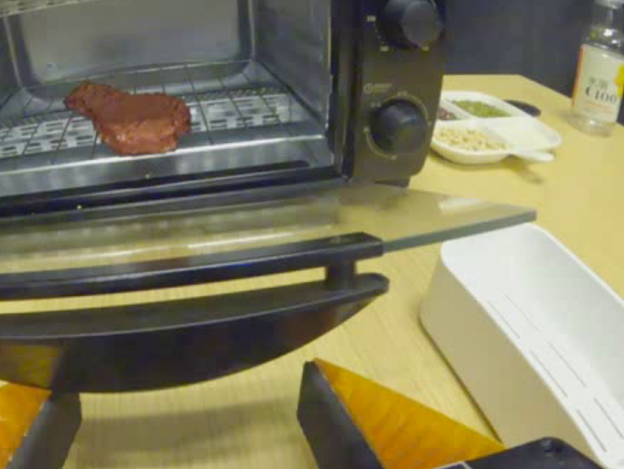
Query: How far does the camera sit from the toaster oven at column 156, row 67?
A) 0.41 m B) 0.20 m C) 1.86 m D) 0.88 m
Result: A
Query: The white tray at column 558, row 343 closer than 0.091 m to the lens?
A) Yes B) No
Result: B
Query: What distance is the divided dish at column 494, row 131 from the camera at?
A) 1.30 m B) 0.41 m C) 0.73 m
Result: B
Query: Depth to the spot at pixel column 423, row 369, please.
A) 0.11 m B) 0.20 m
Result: B
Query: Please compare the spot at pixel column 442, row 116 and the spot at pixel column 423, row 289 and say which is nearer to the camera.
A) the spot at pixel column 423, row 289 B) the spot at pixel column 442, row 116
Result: A
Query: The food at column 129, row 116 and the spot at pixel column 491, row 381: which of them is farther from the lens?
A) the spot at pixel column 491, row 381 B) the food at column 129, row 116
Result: B
